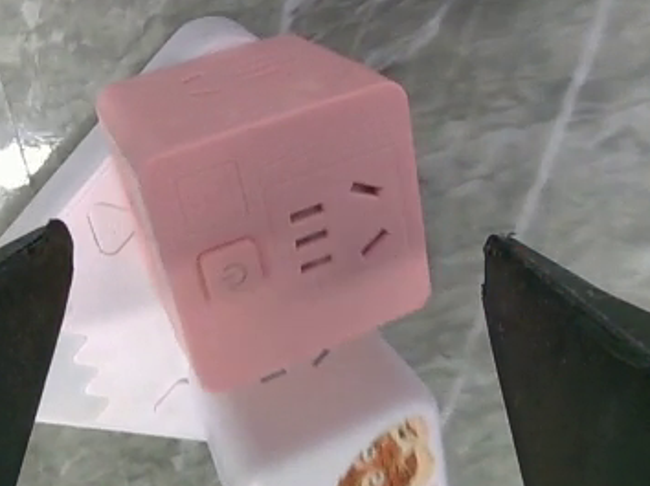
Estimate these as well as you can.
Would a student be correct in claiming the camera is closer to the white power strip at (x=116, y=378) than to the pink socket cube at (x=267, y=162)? No.
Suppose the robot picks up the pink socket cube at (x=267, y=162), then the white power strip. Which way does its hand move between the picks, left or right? Left.
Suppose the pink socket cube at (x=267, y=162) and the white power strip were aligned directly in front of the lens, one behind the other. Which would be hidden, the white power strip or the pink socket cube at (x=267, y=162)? The white power strip.
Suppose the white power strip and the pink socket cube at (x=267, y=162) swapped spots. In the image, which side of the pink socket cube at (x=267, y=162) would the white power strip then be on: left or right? Right.
